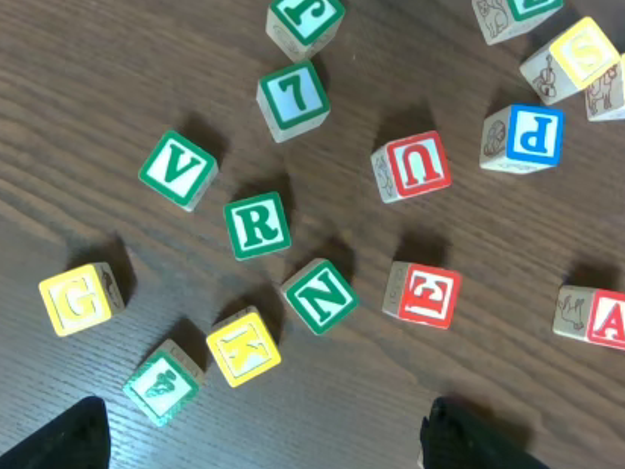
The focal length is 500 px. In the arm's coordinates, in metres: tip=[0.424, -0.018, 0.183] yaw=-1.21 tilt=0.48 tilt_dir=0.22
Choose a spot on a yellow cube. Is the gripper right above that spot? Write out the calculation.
Yellow cube: at (240, 342)
Where the gripper would land: (238, 324)
Gap right in the picture ~ 0.002 m
Gap up in the picture ~ -0.009 m
Picture right, in the arm's axes = (cos(yaw), sin(yaw)) = (cos(-1.21), sin(-1.21)) = (0.353, -0.936)
Picture up, in the arm's axes = (-sin(yaw), cos(yaw)) = (0.936, 0.353)
Move = gap right * picture right + gap up * picture up = 0.002 * (0.353, -0.936) + (-0.009) * (0.936, 0.353) = (-0.008, -0.005) m
Goal = tip + move = (0.424, -0.018) + (-0.008, -0.005) = (0.416, -0.023) m
Length of the move = sqrt((-0.008)**2 + (-0.005)**2) = 0.009 m
Lined up (within 0.02 m)? 0.009 < 0.02, so yes
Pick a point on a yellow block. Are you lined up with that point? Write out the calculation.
Yellow block: at (584, 52)
Where the gripper would land: (238, 324)
Gap right in the picture ~ 0.185 m
Gap up in the picture ~ 0.146 m
Picture right, in the arm's axes = (cos(yaw), sin(yaw)) = (cos(-1.21), sin(-1.21)) = (0.353, -0.936)
Picture up, in the arm's axes = (-sin(yaw), cos(yaw)) = (0.936, 0.353)
Move = gap right * picture right + gap up * picture up = 0.185 * (0.353, -0.936) + 0.146 * (0.936, 0.353) = (0.202, -0.122) m
Goal = tip + move = (0.424, -0.018) + (0.202, -0.122) = (0.626, -0.140) m
Length of the move = sqrt(0.202**2 + (-0.122)**2) = 0.236 m
Lined up (within 0.02 m)? 0.236 >= 0.02, so no
